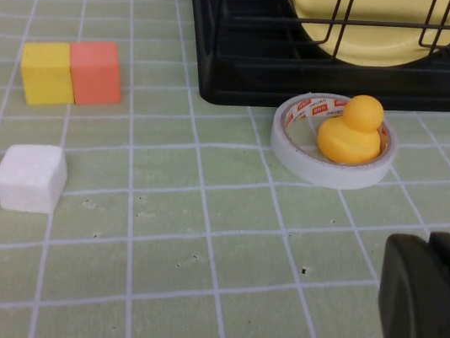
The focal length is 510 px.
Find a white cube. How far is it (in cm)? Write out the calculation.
Pixel: (30, 178)
Edge pixels: (27, 211), (32, 144)
Size in the image = sqrt((32 - 27)^2 + (211 - 144)^2) = 67 px
Actual size: about 4.4 cm
Distance = focal length * actual size / size in the image = 510 * 4.4 / 67 = 33.5 cm
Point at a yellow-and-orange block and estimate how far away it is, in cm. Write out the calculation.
Pixel: (71, 72)
Edge pixels: (22, 73), (120, 72)
Size in the image = sqrt((120 - 22)^2 + (73 - 72)^2) = 98 px
Actual size: about 7.4 cm
Distance = focal length * actual size / size in the image = 510 * 7.4 / 98 = 38.5 cm
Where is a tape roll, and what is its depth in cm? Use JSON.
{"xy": [302, 165], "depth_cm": 37.3}
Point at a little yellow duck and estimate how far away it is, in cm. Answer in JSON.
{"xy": [350, 131], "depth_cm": 38.5}
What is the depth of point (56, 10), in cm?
55.0
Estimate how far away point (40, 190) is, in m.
0.318
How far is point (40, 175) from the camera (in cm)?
32.1
